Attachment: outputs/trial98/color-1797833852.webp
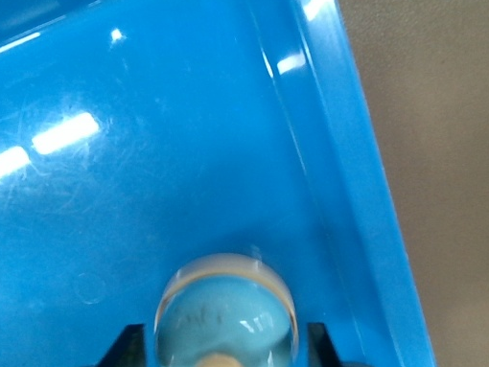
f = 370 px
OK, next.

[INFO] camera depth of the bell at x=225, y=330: 13.6 centimeters
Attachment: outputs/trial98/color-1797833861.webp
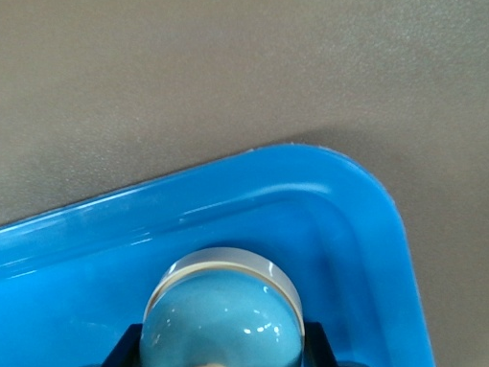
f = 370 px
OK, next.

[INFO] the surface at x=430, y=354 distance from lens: 12.3 centimeters
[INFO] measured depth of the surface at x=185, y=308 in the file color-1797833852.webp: 14.3 centimeters
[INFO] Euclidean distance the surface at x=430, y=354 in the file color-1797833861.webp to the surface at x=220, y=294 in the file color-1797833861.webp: 7.5 centimeters
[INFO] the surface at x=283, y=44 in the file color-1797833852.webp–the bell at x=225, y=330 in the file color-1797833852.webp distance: 10.7 centimeters
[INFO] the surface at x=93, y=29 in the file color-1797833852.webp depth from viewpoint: 14.9 centimeters
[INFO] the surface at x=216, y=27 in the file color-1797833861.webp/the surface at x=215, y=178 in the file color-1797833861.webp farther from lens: The surface at x=216, y=27 in the file color-1797833861.webp
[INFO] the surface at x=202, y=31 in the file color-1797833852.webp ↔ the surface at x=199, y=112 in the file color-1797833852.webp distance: 3.1 centimeters
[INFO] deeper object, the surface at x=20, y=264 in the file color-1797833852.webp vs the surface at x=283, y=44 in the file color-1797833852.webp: The surface at x=20, y=264 in the file color-1797833852.webp
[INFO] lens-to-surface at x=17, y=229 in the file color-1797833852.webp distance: 16.8 centimeters
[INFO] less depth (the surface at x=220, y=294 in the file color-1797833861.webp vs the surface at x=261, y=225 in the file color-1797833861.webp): The surface at x=220, y=294 in the file color-1797833861.webp
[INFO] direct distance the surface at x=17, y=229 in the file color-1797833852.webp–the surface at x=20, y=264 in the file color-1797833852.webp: 1.8 centimeters
